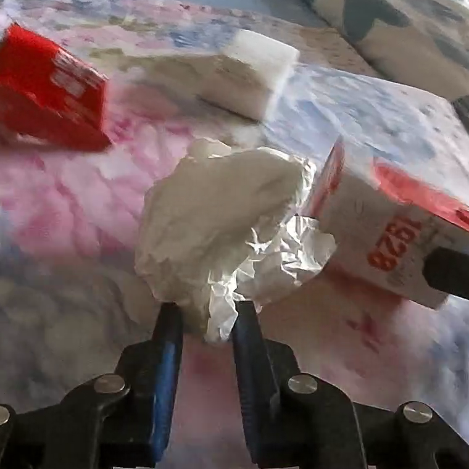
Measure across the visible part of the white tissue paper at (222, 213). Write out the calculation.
Actual size ≈ 5.4 cm
Edge pixels: (183, 158), (282, 296)
Size in pixels = √((282 − 183)² + (296 − 158)²) = 170 px
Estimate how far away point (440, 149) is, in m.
0.282
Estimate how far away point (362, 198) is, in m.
0.144
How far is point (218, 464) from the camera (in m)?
0.114
